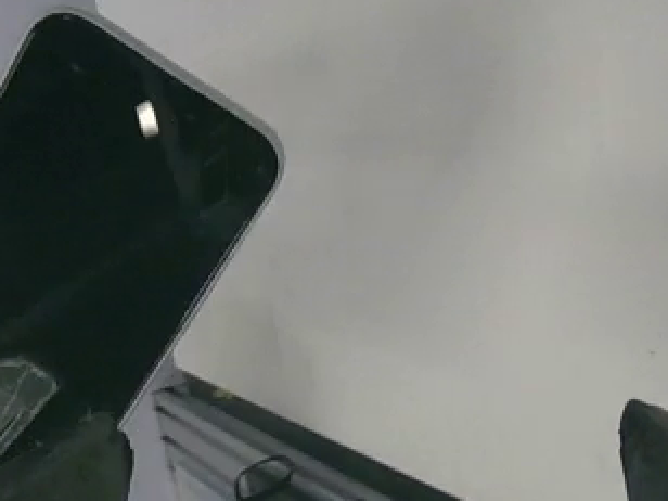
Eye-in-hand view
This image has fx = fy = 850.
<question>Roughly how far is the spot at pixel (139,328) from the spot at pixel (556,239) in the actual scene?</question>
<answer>roughly 150 mm</answer>
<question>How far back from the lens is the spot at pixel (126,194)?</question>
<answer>roughly 225 mm</answer>
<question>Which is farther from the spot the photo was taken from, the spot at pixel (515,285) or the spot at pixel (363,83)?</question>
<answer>the spot at pixel (363,83)</answer>
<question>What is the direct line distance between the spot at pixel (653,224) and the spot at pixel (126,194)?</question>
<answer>roughly 159 mm</answer>
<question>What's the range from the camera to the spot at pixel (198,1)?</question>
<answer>roughly 521 mm</answer>
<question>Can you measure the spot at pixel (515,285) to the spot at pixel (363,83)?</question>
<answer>roughly 121 mm</answer>
